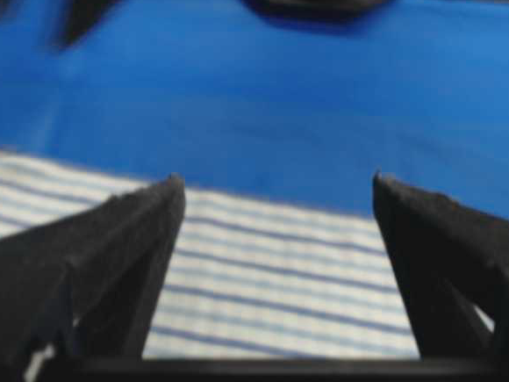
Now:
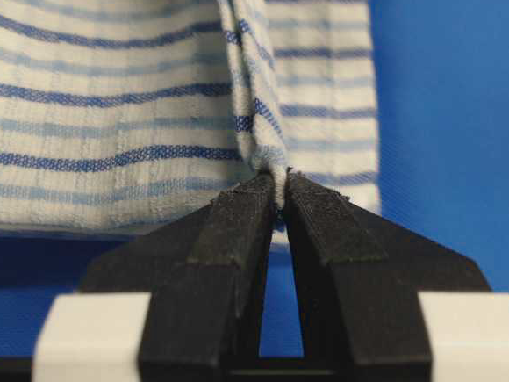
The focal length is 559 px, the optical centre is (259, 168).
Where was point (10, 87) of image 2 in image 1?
[211, 294]
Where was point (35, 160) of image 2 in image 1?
[224, 341]
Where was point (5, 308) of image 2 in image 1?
out of view
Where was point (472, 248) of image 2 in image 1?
out of view
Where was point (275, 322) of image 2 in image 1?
out of view
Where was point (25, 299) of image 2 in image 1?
out of view
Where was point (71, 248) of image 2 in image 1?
out of view
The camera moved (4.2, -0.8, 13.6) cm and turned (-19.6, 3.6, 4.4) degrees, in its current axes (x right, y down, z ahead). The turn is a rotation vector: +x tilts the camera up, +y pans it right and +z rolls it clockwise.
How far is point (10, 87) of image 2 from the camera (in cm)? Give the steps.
Match in image 1: (211, 294)
Lens distortion: small
Corrected for the turn = (211, 294) rotated by (19.6, -3.6, -4.4) degrees = (179, 105)
Parallax in x = 179 − 10 = 169 px
Pixels from centre = 179 − 259 = -80 px
Depth = (focal length × move right − pixels from centre × move ahead) ÷ parallax = (559 × 4.2 − (-80) × 13.6) ÷ 169 = (2347.8 − (-1088)) ÷ 169 = 3435.8 ÷ 169 = 20.3 cm
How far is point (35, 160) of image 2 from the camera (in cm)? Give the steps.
Match in image 1: (224, 341)
Lens distortion: small
Corrected for the turn = (224, 341) rotated by (19.6, -3.6, -4.4) degrees = (196, 148)
Parallax in x = 196 − 35 = 161 px
Pixels from centre = 196 − 259 = -63 px
Depth = (focal length × move right − pixels from centre × move ahead) ÷ parallax = (559 × 4.2 − (-63) × 13.6) ÷ 161 = (2347.8 − (-856.8)) ÷ 161 = 3204.6 ÷ 161 = 19.9 cm
